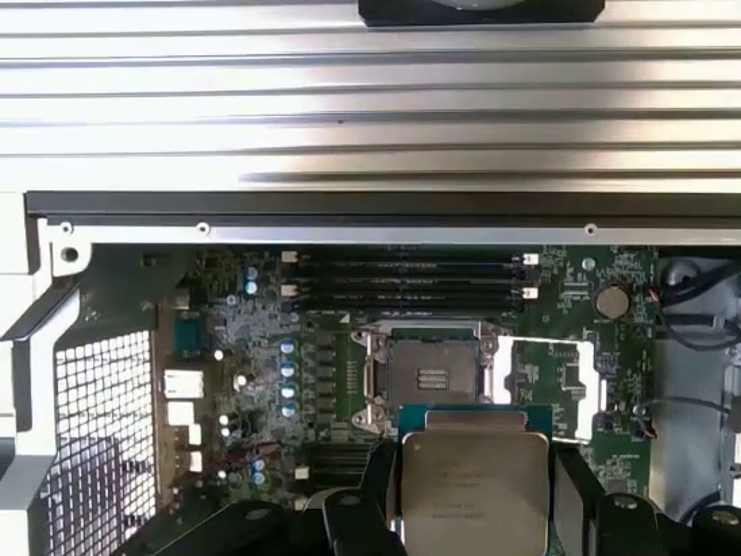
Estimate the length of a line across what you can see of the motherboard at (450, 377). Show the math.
True size ≈ 28.4 cm
Endpoints: (209, 377), (651, 377)
Size in the image = 651 − 209 = 442 px
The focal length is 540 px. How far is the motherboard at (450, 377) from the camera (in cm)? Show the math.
Distance from the camera = focal length × true size ÷ size in the image = 540 × 28.4 ÷ 442 = 34.7 cm
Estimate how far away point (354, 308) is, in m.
0.344
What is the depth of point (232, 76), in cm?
18.1
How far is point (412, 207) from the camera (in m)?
0.188
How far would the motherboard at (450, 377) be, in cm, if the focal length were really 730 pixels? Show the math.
Distance from the camera = focal length × true size ÷ size in the image = 730 × 28.4 ÷ 442 = 46.9 cm
